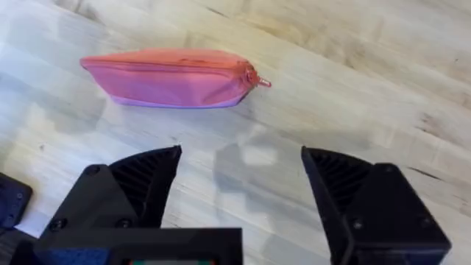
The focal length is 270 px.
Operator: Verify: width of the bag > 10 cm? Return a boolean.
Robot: false
